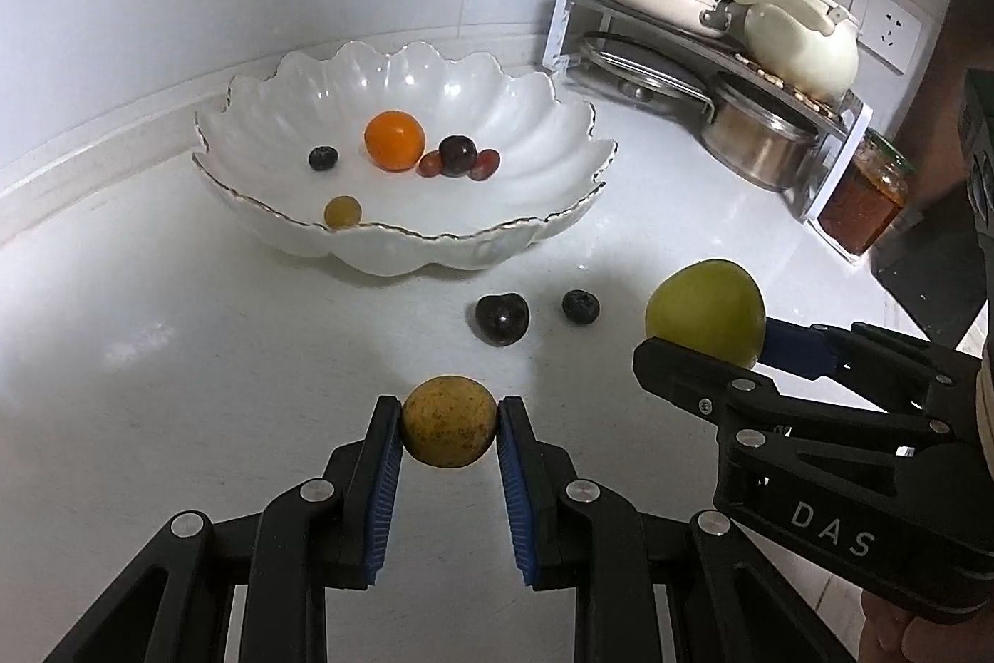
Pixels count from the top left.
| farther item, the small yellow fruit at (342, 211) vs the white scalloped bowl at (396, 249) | small yellow fruit |
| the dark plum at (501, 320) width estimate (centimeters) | 2.9 |
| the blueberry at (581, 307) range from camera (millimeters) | 244 |
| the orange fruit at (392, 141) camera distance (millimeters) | 297 |
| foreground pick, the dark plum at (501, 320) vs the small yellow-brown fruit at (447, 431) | small yellow-brown fruit |
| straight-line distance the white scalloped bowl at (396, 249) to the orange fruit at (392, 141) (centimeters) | 13.6 |
